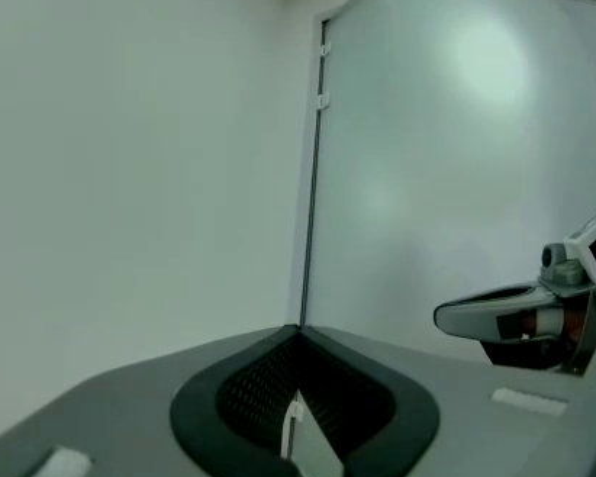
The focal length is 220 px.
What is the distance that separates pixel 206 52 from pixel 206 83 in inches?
4.56

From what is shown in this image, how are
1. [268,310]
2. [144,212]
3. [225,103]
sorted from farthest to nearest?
[268,310]
[225,103]
[144,212]

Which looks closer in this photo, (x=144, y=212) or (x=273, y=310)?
(x=144, y=212)

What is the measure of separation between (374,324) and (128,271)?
0.72m

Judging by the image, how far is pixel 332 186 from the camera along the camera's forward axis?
789mm

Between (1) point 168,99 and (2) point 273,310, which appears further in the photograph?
(2) point 273,310

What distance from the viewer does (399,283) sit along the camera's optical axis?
2.160ft

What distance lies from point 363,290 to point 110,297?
709 millimetres

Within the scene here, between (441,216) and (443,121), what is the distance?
33.4 centimetres

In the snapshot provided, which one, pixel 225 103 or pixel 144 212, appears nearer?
pixel 144 212

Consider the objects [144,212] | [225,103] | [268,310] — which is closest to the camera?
[144,212]

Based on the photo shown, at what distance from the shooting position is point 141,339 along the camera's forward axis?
17.55 inches

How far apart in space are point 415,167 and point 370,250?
31.5cm

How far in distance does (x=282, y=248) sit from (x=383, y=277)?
1.175ft

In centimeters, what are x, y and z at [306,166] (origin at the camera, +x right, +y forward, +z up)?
(3.4, 81.9, 28.2)

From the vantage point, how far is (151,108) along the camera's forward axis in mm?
427

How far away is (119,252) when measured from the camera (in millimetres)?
406

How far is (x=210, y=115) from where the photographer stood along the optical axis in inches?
21.84

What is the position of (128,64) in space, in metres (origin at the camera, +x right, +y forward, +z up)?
(-0.409, 0.353, 0.413)

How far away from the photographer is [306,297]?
2.658ft

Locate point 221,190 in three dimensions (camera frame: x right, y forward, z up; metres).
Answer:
(-0.221, 0.599, 0.137)

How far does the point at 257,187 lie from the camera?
685 millimetres

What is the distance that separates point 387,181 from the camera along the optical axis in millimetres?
695
